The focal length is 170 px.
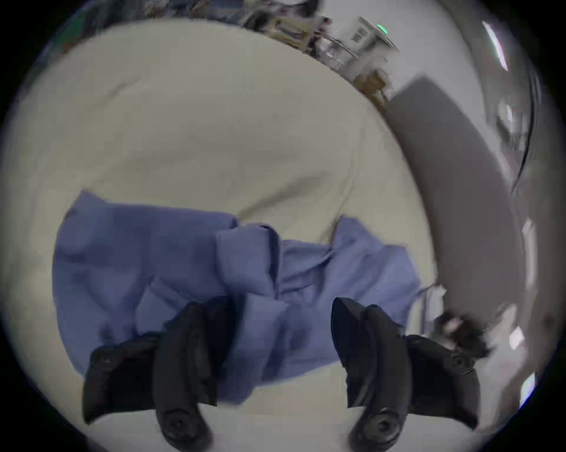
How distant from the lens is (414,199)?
0.599m

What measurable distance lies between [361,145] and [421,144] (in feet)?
2.125

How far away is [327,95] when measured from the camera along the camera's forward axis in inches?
15.39

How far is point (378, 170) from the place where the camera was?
396mm

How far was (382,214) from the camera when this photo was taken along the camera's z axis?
1.096 ft

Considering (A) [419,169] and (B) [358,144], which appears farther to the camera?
(A) [419,169]

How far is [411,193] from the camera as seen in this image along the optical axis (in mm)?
597

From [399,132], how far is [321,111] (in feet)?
2.703

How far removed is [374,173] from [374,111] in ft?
2.630

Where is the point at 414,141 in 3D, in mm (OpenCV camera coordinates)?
(736, -482, 674)

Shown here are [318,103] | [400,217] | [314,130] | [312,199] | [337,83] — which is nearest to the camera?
[312,199]

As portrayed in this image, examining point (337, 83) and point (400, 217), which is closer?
point (400, 217)

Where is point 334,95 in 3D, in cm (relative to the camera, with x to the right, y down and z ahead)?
(17.2, -44.4, 43.3)

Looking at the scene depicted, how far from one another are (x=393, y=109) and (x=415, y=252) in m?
0.983

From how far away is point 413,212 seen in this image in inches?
20.99

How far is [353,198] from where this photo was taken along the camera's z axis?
0.271 meters

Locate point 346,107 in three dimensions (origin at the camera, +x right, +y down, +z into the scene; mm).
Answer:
(211, -401, 444)

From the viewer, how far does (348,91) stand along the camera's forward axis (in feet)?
2.001

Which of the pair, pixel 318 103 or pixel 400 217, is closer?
pixel 318 103

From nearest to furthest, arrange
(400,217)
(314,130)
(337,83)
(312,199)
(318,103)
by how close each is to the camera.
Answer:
(312,199) < (314,130) < (318,103) < (400,217) < (337,83)

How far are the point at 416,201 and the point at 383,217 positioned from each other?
1.570 ft

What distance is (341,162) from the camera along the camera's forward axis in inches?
11.08

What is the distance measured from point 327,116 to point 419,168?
2.279 ft
